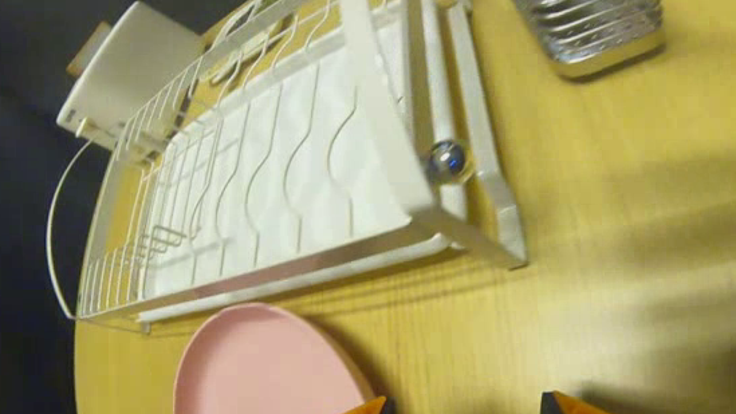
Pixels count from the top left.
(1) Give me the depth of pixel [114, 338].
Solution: 471 mm
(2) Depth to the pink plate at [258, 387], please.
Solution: 254 mm
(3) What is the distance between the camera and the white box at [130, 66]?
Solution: 500 mm
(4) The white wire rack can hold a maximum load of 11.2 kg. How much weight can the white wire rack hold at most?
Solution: At most 11.2 kg
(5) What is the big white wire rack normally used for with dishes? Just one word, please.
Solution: Drying
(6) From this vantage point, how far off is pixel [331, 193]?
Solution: 290 mm
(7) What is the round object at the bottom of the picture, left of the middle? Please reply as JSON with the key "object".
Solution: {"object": "pink plate"}
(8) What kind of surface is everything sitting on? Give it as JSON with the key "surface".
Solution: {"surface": "light wooden tabletop"}
